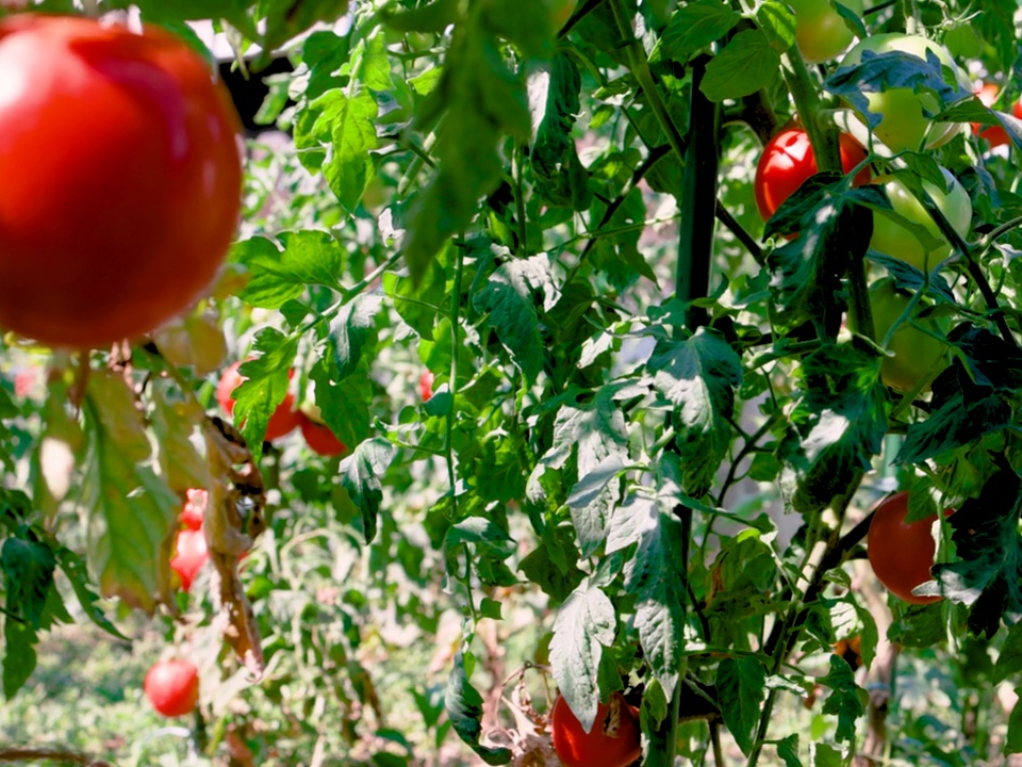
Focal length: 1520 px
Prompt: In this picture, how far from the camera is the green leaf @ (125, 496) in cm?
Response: 45.3 cm

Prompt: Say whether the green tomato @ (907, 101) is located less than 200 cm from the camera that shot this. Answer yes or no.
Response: yes

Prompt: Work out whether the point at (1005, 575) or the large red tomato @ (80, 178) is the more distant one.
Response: the point at (1005, 575)

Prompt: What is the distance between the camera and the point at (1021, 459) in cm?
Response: 68.9 cm

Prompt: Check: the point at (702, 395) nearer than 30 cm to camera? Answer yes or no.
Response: no

